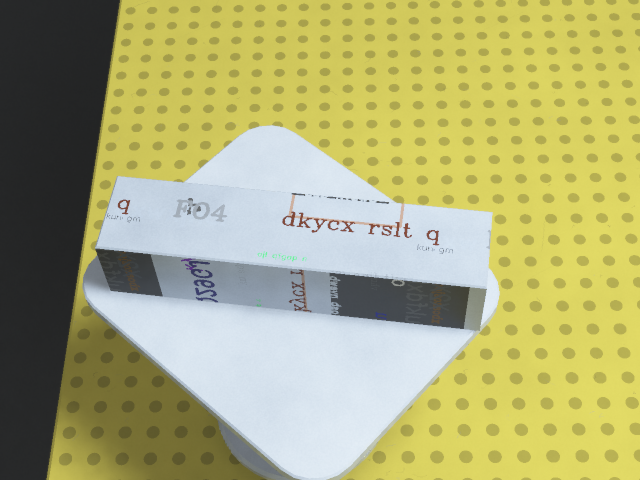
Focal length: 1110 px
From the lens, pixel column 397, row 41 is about 0.802 m away.
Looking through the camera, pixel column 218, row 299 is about 0.524 m away.
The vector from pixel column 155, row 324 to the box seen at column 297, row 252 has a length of 0.080 m.
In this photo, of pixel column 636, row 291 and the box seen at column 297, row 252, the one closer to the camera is the box seen at column 297, row 252.
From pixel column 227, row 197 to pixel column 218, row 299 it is 0.049 m.
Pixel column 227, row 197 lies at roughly 0.513 m from the camera.
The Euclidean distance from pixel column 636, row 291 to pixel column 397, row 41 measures 0.255 m.
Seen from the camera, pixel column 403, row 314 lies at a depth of 0.510 m.
